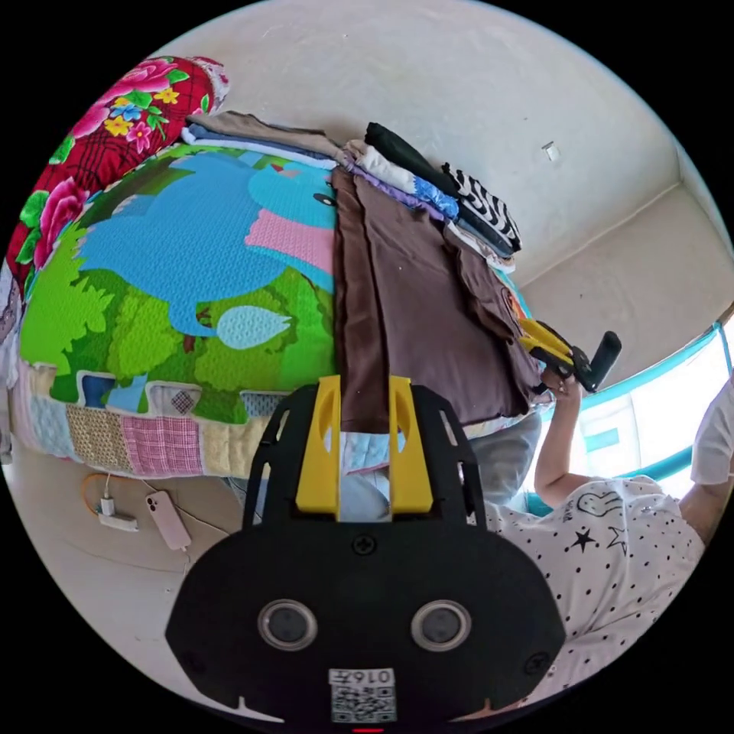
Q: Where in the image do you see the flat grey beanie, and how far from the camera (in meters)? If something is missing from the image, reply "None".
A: None
